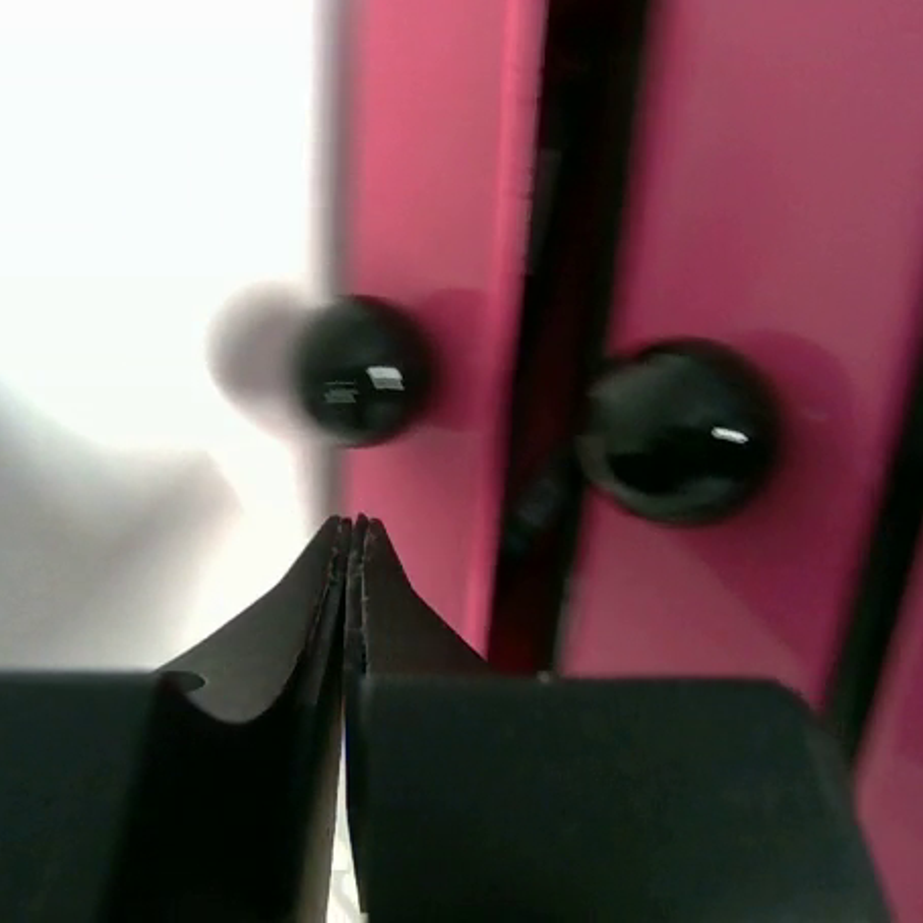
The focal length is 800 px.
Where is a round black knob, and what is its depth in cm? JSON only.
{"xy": [356, 371], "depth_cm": 14.8}
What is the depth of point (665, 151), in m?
0.14
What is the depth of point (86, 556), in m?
0.17
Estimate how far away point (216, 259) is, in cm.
17.1
